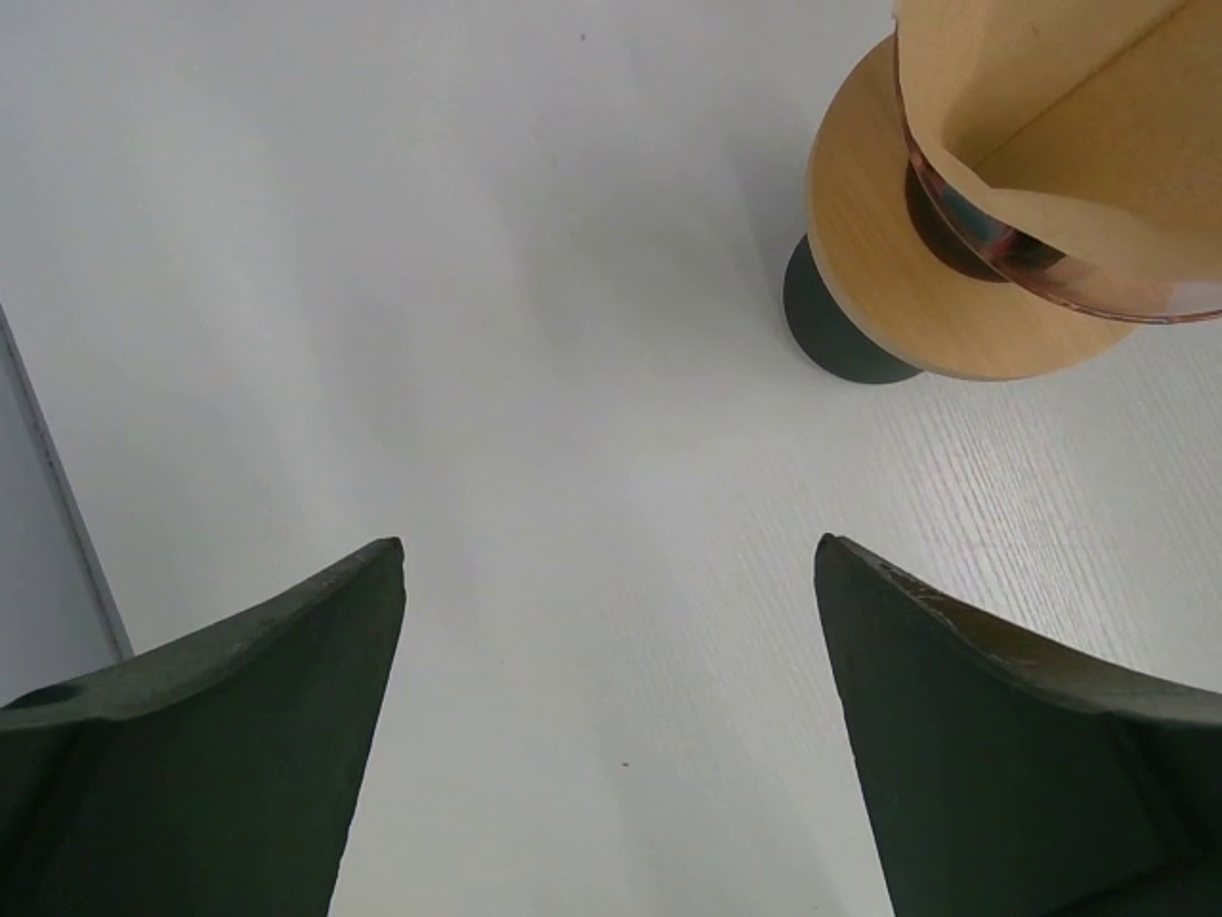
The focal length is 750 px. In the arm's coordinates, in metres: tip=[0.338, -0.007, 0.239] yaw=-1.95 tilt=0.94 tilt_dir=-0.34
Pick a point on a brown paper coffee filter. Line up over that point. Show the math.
Brown paper coffee filter: pixel (1066, 113)
Where the gripper would land: (644, 526)
Offset right in the image ≈ 0.128 m
Offset up in the image ≈ 0.122 m
Image right, in the arm's axes = (cos(yaw), sin(yaw)) = (cos(-1.95), sin(-1.95)) = (-0.370, -0.929)
Image up, in the arm's axes = (-sin(yaw), cos(yaw)) = (0.929, -0.370)
Move = offset right · image right + offset up · image up = 0.128 · (-0.370, -0.929) + 0.122 · (0.929, -0.370) = (0.066, -0.164) m
Goal = tip + move = (0.338, -0.007) + (0.066, -0.164) = (0.404, -0.171) m
Length of the move = √(0.066² + (-0.164)²) = 0.177 m
Already lined up (within 0.02 m)? 0.177 ≥ 0.02, so no
